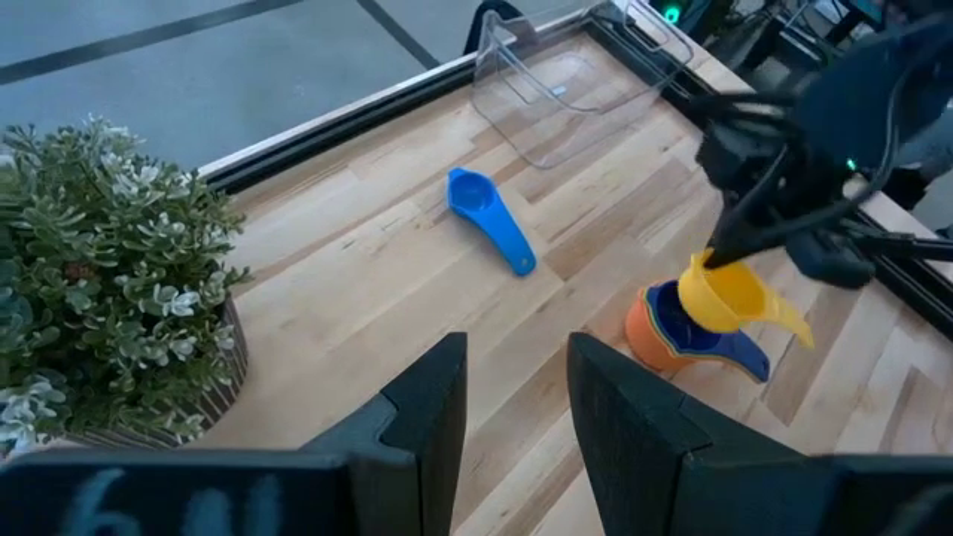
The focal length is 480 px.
[request] The yellow cup doesn't move. Which way, right or left, does the potted plant need to travel in the image to reach it?
[reply] right
[request] With the potted plant as the destination, does the yellow cup travel closer to the camera or farther from the camera?
[reply] closer
